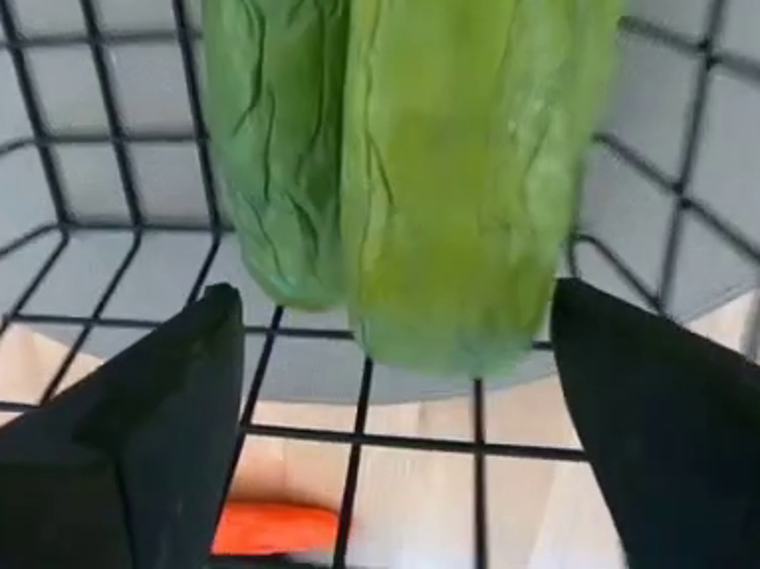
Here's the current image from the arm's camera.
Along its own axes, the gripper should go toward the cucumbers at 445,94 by 0.2 inches right and 1.6 inches up.
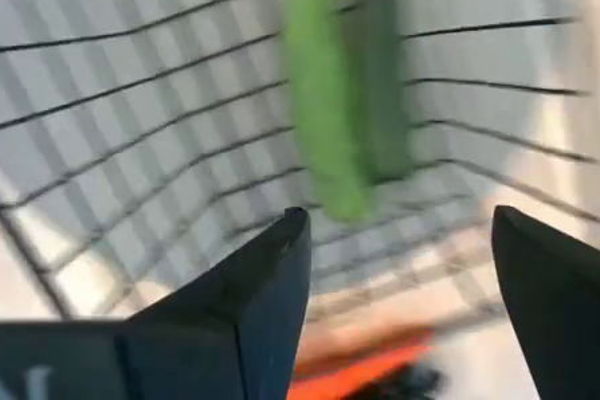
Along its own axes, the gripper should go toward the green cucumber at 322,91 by 1.0 inches left and 0.3 inches up.
